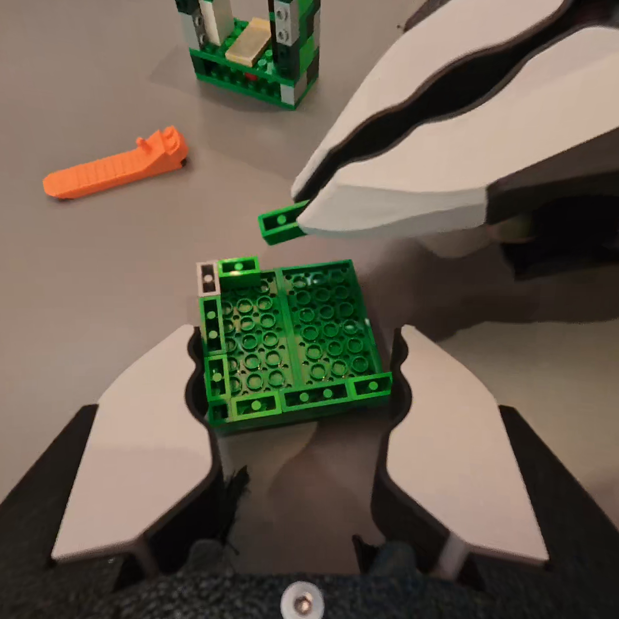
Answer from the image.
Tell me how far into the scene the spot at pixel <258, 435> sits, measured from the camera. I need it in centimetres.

13.8 centimetres

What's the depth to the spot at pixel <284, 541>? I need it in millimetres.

121 millimetres

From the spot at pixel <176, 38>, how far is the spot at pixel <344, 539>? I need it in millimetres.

293 millimetres

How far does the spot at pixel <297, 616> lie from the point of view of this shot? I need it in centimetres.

4.6 centimetres

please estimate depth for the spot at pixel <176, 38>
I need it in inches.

9.7 inches

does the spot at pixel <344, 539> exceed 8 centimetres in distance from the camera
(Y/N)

Y

